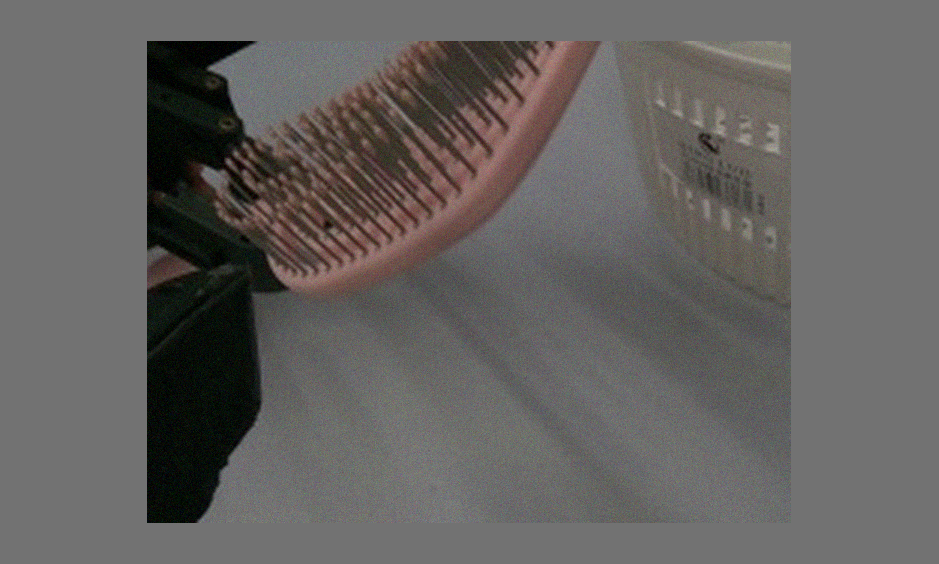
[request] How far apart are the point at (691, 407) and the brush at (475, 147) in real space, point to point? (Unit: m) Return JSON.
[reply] {"result_m": 0.133}
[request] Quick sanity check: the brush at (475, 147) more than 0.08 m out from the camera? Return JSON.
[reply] {"result": true}
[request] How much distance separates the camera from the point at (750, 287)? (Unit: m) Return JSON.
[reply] {"result_m": 0.227}
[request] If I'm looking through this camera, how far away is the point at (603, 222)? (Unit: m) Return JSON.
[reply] {"result_m": 0.274}
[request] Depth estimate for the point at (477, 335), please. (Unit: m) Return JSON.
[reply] {"result_m": 0.256}
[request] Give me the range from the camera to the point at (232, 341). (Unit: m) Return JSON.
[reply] {"result_m": 0.074}
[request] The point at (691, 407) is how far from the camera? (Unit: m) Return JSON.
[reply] {"result_m": 0.210}
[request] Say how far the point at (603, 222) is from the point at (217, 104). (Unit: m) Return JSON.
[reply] {"result_m": 0.157}
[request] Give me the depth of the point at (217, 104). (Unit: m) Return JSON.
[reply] {"result_m": 0.228}
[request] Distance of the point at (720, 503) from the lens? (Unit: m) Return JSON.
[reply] {"result_m": 0.189}
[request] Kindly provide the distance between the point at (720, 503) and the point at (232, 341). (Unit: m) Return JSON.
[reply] {"result_m": 0.162}
